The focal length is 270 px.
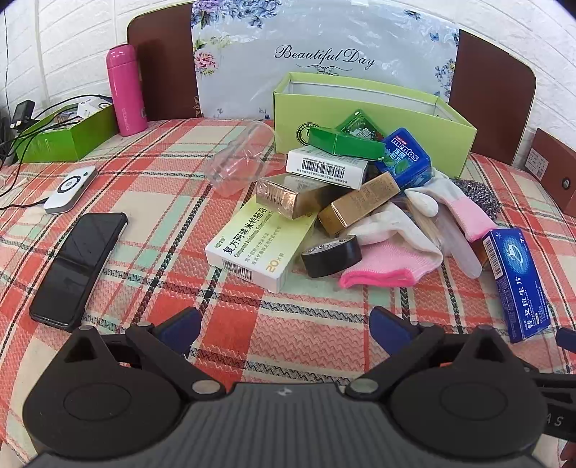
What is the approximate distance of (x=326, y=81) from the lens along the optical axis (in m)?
0.397

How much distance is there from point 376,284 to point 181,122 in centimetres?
46.9

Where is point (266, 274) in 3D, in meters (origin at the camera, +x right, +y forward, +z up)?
(-0.013, 0.194, -0.022)

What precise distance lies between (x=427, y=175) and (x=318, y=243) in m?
0.149

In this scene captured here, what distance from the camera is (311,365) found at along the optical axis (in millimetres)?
160

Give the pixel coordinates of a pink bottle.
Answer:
(124, 90)

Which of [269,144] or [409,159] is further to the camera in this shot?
[269,144]

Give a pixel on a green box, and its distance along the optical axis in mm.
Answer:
(346, 142), 232 mm

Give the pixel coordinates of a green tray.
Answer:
[61,136]

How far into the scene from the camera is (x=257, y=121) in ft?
1.494

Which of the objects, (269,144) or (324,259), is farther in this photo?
(269,144)

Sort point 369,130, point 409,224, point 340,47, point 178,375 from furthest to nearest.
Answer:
point 340,47 → point 369,130 → point 409,224 → point 178,375

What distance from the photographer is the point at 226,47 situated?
37.9 cm

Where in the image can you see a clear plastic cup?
(241, 162)

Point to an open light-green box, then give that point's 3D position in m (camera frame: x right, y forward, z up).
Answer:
[367,107], at (0.102, 0.284, 0.165)

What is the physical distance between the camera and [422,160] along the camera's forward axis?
0.788 ft

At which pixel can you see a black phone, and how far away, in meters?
[77,266], 0.201 meters

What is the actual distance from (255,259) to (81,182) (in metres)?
0.290

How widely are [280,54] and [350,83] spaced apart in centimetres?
13.2

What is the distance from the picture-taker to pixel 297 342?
0.565 feet

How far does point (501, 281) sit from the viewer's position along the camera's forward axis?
7.22 inches

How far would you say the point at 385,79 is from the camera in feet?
1.260

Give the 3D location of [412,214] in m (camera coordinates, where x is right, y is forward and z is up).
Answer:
(0.125, 0.238, 0.029)
